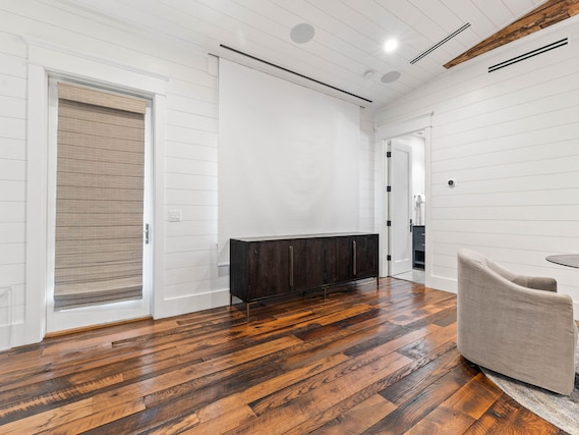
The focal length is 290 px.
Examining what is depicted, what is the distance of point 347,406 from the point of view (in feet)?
5.57

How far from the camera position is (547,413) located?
1.59 m

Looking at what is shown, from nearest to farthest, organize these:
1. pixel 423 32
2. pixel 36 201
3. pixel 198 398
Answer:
pixel 198 398 < pixel 36 201 < pixel 423 32

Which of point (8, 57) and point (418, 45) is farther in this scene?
point (418, 45)

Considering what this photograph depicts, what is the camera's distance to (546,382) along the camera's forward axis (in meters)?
1.77

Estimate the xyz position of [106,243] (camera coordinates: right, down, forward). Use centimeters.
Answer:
(-189, 27, 302)

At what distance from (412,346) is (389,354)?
0.90ft

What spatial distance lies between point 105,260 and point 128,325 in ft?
2.36

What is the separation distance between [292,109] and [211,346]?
318 centimetres

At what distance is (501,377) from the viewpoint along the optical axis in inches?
77.5

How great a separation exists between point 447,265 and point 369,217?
1472 mm

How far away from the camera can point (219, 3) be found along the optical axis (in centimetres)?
276

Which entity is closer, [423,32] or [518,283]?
[518,283]

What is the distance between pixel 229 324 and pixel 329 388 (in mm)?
1446

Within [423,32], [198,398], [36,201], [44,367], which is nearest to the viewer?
[198,398]

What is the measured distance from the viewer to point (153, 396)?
183 centimetres

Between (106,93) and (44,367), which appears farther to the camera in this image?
(106,93)

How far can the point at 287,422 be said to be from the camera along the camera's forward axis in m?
1.58

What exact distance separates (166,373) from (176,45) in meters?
3.30

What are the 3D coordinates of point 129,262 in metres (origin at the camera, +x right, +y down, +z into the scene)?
(-1.72, 0.48, 3.15)

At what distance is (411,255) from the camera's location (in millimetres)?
5706

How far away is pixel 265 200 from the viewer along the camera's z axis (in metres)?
3.81

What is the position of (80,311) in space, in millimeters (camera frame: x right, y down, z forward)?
(-2082, 936, 2923)
